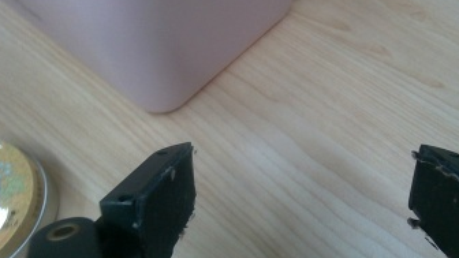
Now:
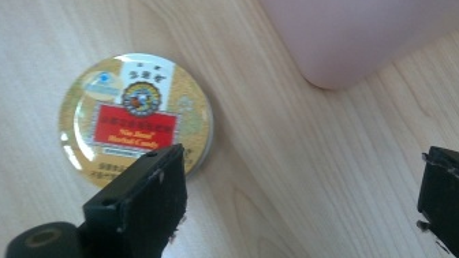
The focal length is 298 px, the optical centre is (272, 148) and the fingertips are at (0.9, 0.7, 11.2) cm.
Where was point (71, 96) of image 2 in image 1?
out of view
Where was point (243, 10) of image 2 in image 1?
[71, 76]
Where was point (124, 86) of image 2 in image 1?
out of view
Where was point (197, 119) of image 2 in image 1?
[18, 179]
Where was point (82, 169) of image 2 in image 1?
out of view
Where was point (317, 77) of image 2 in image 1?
[155, 103]
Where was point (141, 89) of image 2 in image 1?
out of view
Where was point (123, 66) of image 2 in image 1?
out of view
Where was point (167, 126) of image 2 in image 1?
out of view
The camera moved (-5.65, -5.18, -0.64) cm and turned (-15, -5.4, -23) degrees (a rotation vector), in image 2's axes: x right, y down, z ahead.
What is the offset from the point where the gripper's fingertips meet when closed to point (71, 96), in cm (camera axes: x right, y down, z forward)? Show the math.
Match in image 1: out of view, so can't triangulate
Estimated depth ~ 13.9 cm
Right of the camera = (x - centre x) * depth / focal length = (71 - 272) * 13.9 / 298 = -9.4 cm
Down from the camera = (y - centre y) * depth / focal length = (96 - 148) * 13.9 / 298 = -2.4 cm
From the fingertips = (right, down, depth) - fingertips = (-9.4, -2.4, 13.9) - (0.9, 0.7, 11.2) = (-10.3, -3.1, 2.7) cm
Between the fingers? no
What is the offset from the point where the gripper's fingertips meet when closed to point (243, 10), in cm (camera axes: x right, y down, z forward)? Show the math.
Match in image 1: (71, 76)
Lens distortion: small
Without the rotation = (71, 76) rotated by (15, 5.4, 23) degrees = (147, -83)
Parallax in x = 147 - 243 = -96 px
Pixels from centre = 147 - 272 = -125 px
Depth = (focal length * move right - pixels from centre * move ahead) / parallax = (298 * (-5.65) - (-125) * (-0.64)) / (-96) = (-1683.7 - 80) / (-96) = -1763.7 / (-96) = 18.4 cm
Right of the camera = (x - centre x) * depth / focal length = (243 - 272) * 18.4 / 298 = -1.8 cm
Down from the camera = (y - centre y) * depth / focal length = (10 - 148) * 18.4 / 298 = -8.5 cm
From the fingertips = (right, down, depth) - fingertips = (-1.8, -8.5, 18.4) - (0.9, 0.7, 11.2) = (-2.7, -9.2, 7.2) cm
Between the fingers? no
